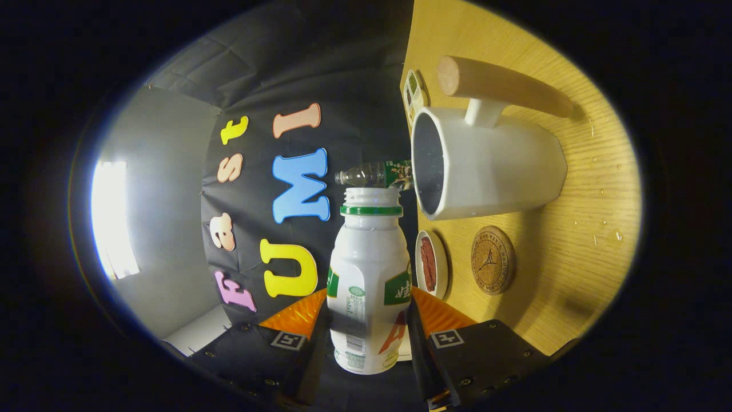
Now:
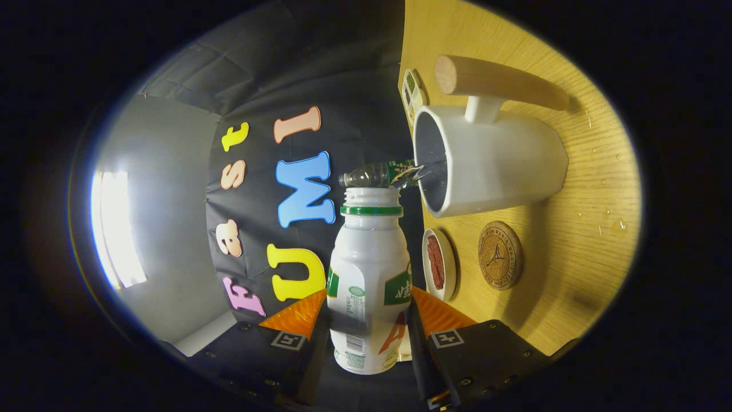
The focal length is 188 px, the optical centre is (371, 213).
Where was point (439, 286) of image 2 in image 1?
[431, 288]
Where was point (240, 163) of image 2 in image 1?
[237, 157]
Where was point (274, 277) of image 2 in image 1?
[266, 272]
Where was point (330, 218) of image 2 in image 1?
[325, 216]
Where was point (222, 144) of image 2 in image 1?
[220, 137]
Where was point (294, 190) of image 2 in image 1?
[290, 185]
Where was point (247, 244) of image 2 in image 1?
[241, 238]
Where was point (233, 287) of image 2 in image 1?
[225, 281]
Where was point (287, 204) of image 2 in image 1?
[283, 200]
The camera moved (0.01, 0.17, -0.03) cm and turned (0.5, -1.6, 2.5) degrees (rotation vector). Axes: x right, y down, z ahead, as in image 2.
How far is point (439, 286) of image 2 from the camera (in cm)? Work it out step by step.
Same point in image 1: (431, 288)
Lens distortion: too large to triangulate
Depth by eye ≈ 32.0 cm
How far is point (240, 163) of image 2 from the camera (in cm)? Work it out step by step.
Same point in image 1: (237, 157)
Lens distortion: too large to triangulate
Depth by eye ≈ 89.1 cm
